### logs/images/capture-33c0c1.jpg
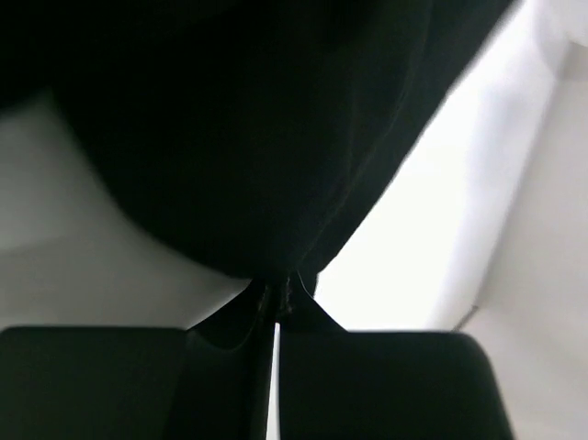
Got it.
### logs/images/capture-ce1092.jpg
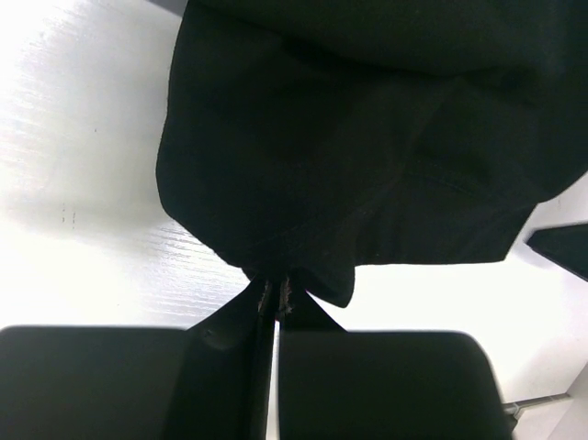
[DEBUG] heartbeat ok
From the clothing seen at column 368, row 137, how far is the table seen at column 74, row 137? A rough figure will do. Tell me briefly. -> Roughly 5 inches.
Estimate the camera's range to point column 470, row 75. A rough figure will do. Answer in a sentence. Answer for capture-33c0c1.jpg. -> I'd say 10 inches.
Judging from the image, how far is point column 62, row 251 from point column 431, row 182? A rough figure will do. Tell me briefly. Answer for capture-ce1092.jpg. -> Approximately 8 inches.
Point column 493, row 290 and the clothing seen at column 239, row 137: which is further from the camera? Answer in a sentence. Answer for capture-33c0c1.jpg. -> It would be point column 493, row 290.
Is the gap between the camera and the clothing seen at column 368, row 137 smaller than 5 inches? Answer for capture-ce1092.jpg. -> No
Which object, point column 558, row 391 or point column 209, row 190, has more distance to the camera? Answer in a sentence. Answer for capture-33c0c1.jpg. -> It would be point column 558, row 391.
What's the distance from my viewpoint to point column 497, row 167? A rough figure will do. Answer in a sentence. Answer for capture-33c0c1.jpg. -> It's 15 inches away.
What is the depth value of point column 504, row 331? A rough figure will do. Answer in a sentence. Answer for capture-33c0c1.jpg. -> It's 23 inches away.
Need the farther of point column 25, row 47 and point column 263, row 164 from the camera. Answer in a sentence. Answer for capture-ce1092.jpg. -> That would be point column 263, row 164.
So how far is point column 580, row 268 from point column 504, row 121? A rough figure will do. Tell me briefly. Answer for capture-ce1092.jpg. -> About 4 inches apart.
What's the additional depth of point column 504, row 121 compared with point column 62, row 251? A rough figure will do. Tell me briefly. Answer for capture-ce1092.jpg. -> Approximately 3 inches.
